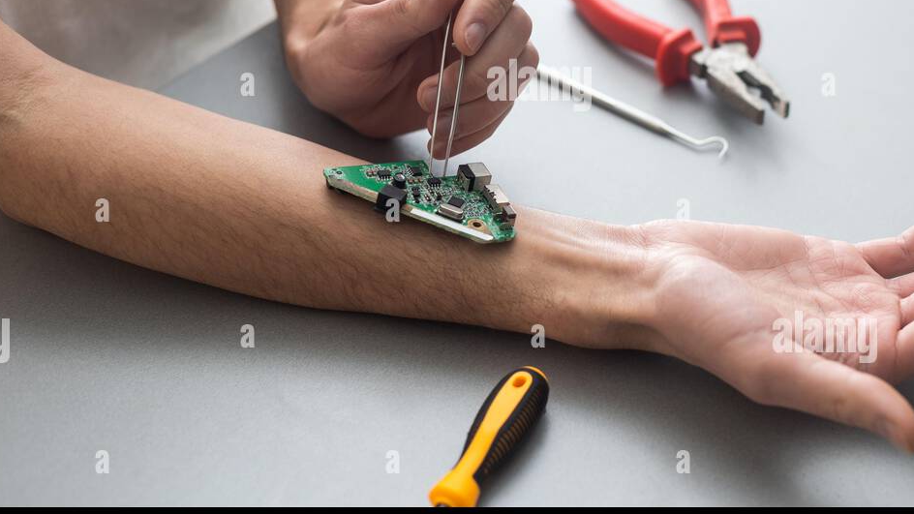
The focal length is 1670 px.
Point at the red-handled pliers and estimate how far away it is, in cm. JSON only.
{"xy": [683, 44], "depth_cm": 74.5}
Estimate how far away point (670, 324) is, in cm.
60.3
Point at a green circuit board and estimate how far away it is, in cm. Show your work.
Location: (429, 198)
Opposite edges: (325, 170), (512, 224)
Apparent size = √((512 − 325)² + (224 − 170)²) = 195 px
Physical size ≈ 7.6 cm
Distance from the camera = focal length × physical size / apparent size = 1670 × 7.6 / 195 = 65.1 cm
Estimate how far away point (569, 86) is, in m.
0.746
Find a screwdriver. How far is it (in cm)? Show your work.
Location: (494, 435)
Opposite edges: (443, 505), (538, 370)
Apparent size = √((538 − 443)² + (505 − 370)²) = 165 px
Physical size ≈ 5.7 cm
Distance from the camera = focal length × physical size / apparent size = 1670 × 5.7 / 165 = 57.7 cm
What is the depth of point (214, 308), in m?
0.633
